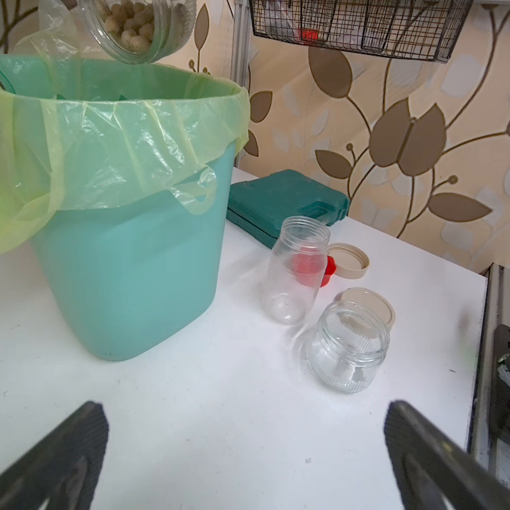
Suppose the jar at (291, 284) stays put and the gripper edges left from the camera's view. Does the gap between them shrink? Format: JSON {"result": "no"}
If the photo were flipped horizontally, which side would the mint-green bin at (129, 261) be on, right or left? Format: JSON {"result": "right"}
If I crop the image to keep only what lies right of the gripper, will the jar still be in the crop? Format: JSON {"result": "yes"}
